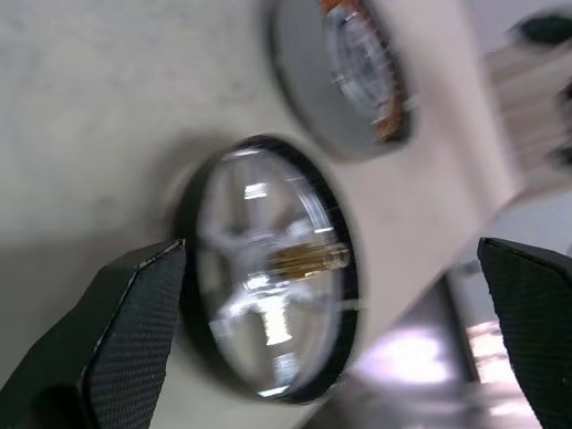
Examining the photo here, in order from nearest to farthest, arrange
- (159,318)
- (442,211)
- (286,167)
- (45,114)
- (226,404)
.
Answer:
(159,318)
(45,114)
(226,404)
(286,167)
(442,211)

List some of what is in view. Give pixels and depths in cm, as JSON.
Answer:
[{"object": "rotor", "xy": [267, 267], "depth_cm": 15.6}]

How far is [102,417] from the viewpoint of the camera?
0.199 feet

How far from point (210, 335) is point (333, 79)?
11.6 centimetres

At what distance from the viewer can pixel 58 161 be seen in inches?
4.36

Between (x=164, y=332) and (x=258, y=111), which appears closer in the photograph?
(x=164, y=332)

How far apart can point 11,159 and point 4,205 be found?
0.037ft

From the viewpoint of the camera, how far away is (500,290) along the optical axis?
94 mm

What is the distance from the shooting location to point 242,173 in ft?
0.520

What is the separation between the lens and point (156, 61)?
0.146 meters

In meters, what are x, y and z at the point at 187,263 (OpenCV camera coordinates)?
(-0.029, 0.014, 0.126)

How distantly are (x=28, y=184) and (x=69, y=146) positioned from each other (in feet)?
0.052

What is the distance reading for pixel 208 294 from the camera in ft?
0.413

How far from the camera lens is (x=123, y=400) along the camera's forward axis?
0.220 ft

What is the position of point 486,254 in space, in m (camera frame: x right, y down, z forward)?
(0.046, 0.009, 0.099)

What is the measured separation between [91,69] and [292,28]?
9.3 centimetres

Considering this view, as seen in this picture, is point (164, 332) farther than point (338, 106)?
No

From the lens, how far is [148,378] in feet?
0.259
